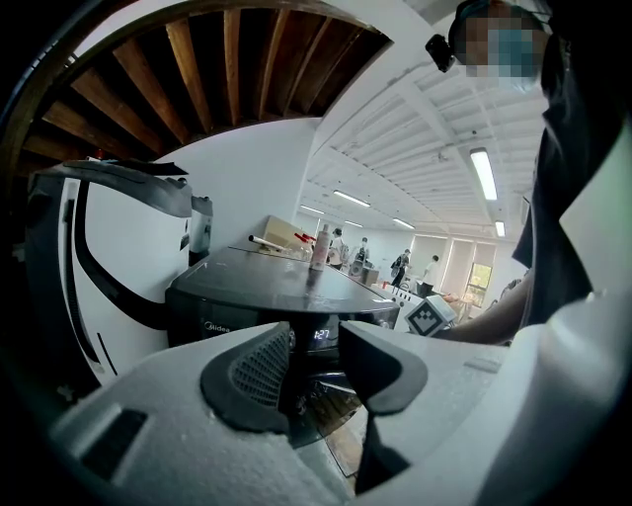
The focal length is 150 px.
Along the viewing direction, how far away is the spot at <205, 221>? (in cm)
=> That's 101.3 cm.
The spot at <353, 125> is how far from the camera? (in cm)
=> Somewhere near 172.2 cm.
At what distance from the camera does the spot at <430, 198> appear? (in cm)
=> It's about 306.7 cm away.
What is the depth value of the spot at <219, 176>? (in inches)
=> That's 51.0 in.
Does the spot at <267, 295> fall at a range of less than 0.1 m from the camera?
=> no
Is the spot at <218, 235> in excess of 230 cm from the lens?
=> no
